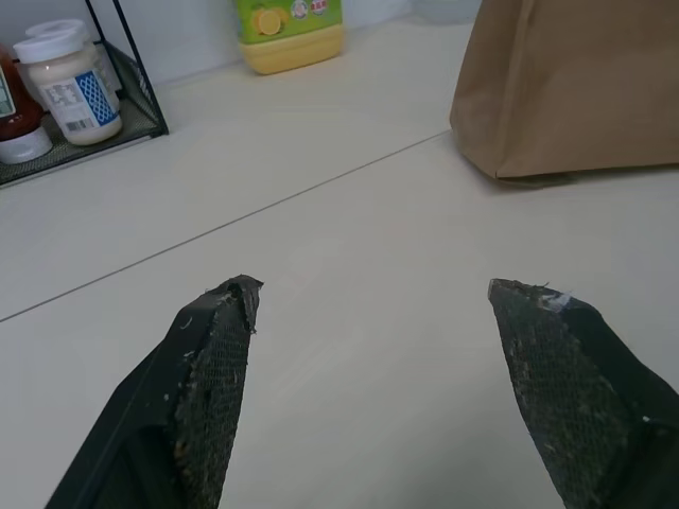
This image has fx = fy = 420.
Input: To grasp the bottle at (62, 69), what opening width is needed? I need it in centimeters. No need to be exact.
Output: Best guess: 6 centimetres.
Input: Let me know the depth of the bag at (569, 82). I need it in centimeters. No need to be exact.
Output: Around 24 centimetres.
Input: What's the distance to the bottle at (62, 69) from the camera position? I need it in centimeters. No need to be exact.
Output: 39 centimetres or so.
